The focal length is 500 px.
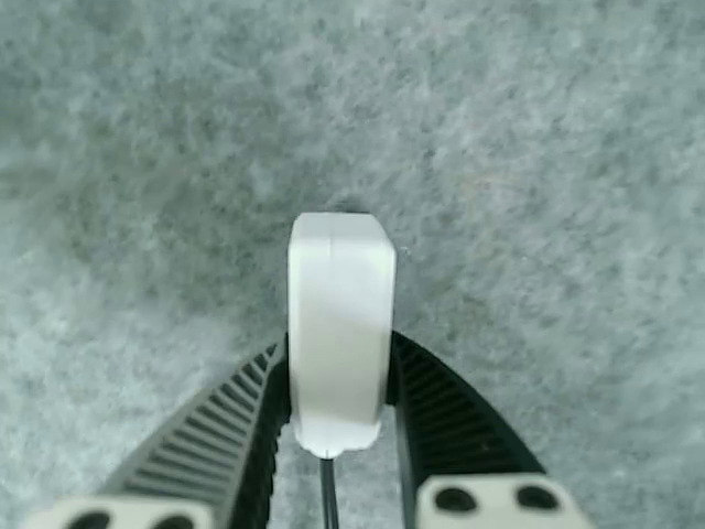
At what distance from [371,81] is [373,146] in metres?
0.01

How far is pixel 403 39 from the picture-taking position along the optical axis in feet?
0.37

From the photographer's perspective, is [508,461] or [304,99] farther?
[304,99]

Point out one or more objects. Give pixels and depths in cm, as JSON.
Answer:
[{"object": "white block", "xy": [343, 310], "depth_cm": 10.4}]

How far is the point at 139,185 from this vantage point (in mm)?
126

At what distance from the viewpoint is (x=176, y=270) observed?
134 millimetres

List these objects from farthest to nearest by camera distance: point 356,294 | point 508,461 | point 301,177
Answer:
point 301,177
point 356,294
point 508,461

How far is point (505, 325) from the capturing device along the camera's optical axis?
5.51 inches

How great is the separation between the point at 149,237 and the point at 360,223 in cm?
5.9

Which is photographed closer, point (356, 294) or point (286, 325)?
point (356, 294)

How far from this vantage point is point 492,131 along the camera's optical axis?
120mm

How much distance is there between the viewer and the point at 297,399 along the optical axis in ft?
0.37

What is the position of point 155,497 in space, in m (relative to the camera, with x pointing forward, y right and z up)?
(0.075, -0.030, -0.035)

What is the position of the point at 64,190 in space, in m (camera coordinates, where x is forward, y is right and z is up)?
(0.126, -0.073, 0.019)

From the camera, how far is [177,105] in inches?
4.66

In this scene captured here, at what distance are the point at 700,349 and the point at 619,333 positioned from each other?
2.5 centimetres

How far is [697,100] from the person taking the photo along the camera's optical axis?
11.7cm
